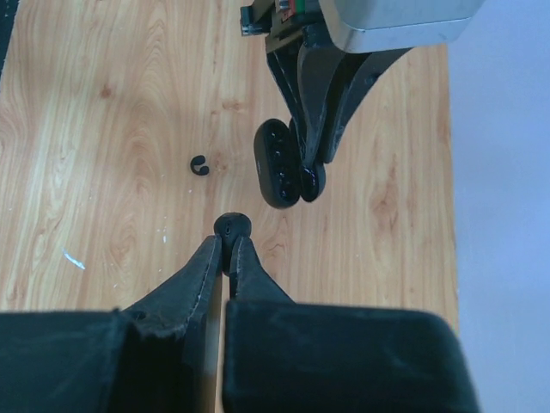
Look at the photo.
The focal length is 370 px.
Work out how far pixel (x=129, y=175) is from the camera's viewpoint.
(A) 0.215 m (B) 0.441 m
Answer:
(B) 0.441 m
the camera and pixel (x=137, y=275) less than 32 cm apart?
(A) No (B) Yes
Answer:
(A) No
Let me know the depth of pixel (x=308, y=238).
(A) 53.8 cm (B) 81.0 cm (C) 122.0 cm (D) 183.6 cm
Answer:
(A) 53.8 cm
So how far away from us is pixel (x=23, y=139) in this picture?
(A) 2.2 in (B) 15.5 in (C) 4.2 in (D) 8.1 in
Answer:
(B) 15.5 in
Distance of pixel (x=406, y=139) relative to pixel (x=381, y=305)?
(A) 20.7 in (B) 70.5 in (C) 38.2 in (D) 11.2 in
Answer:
(D) 11.2 in
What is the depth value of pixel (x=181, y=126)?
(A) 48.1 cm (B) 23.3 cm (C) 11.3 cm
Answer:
(A) 48.1 cm
